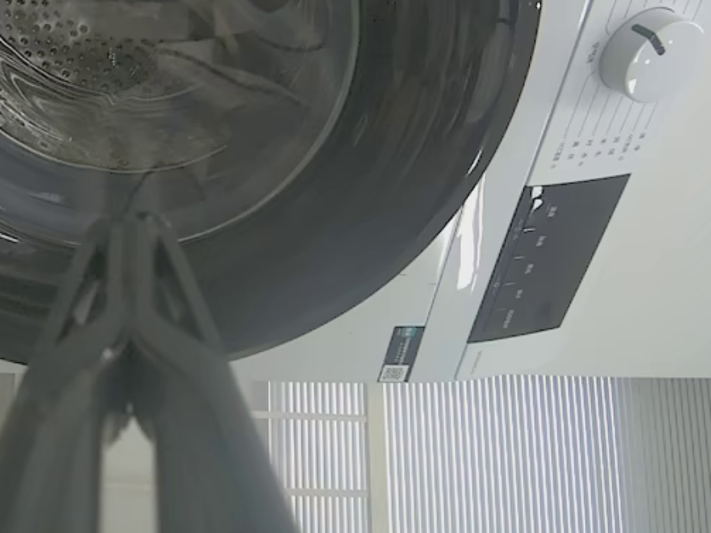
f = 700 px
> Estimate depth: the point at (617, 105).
I'd estimate 53 centimeters.
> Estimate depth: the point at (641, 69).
I'd estimate 50 centimeters.
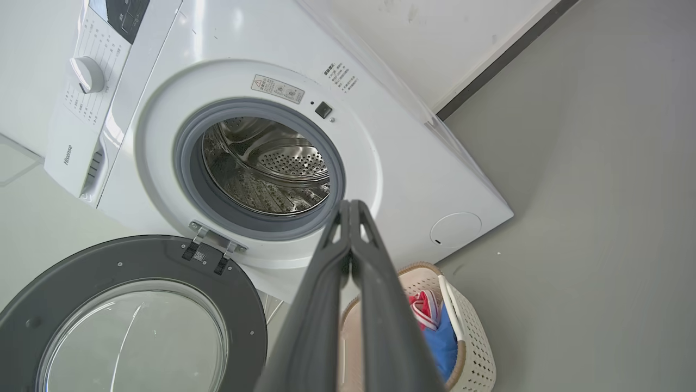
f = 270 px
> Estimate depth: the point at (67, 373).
I'd estimate 41 centimeters.
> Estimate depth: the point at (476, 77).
I'd estimate 96 centimeters.
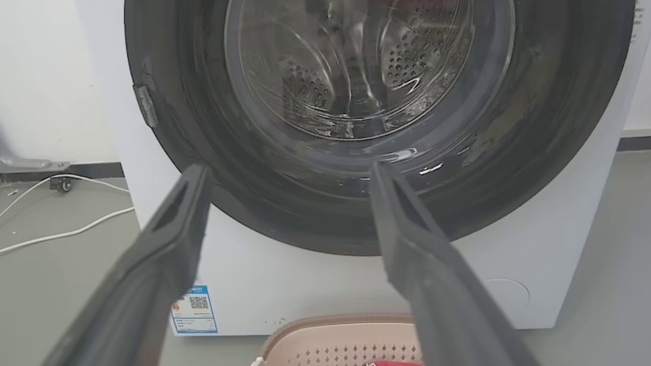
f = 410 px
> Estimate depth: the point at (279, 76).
I'd estimate 48 centimeters.
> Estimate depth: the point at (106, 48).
I'd estimate 42 centimeters.
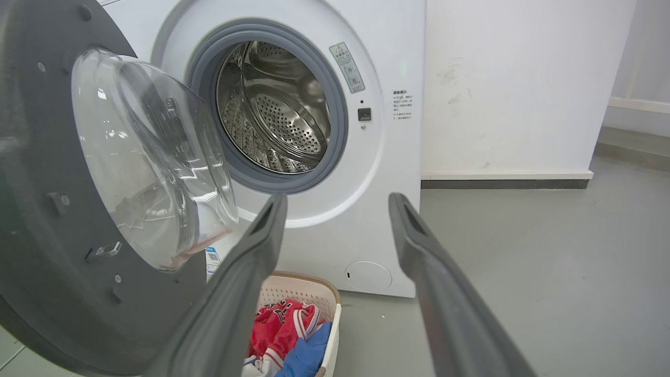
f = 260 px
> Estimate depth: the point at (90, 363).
I'd estimate 18 centimeters.
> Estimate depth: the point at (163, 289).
I'd estimate 27 centimeters.
